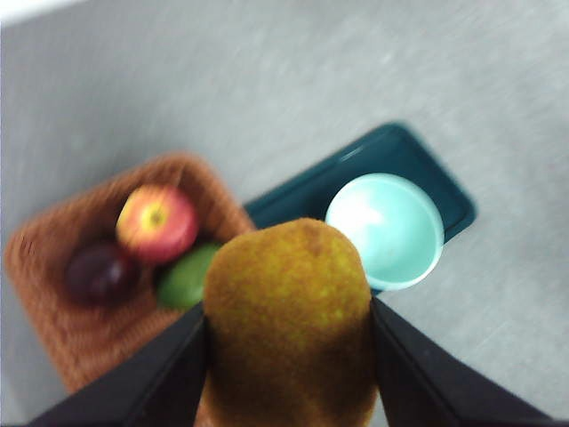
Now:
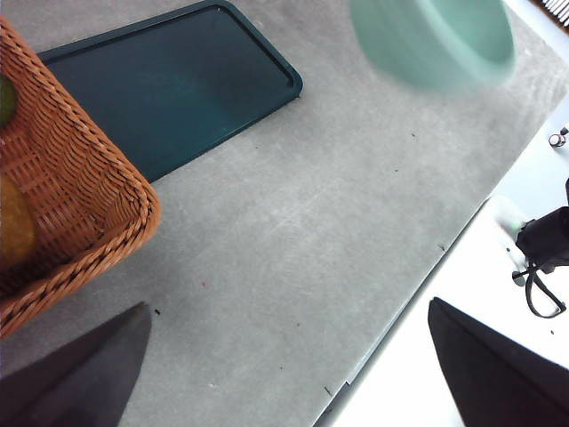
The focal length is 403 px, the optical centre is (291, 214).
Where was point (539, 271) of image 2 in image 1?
out of view
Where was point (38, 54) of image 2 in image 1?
[247, 207]
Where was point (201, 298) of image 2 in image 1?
out of view
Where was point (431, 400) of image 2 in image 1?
out of view
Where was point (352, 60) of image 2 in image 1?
[530, 173]
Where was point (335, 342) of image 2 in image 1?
out of view
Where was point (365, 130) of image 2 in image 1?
[541, 261]
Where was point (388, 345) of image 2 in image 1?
out of view
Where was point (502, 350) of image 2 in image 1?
on the gripper
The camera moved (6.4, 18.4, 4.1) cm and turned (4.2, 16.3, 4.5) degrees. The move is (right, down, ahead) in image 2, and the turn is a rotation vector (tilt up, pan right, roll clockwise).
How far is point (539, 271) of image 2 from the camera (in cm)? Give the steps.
In image 1: out of view, so can't triangulate
Depth by eye ≈ 50.6 cm
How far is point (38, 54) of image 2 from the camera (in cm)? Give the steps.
In image 1: (247, 207)
Lens distortion: small
Without the rotation = (247, 207) rotated by (-4.2, -16.3, -4.5) degrees = (124, 246)
Disparity in y = 246 − 54 = 192 px
Pixels from centre = 246 − 214 = 32 px
Depth = (focal length × move down − pixels from centre × move ahead) / disparity = (403 × 18.4 − 32 × 4.1) / 192 = (7415.2 − 131.2) / 192 = 7284 / 192 = 37.9 cm
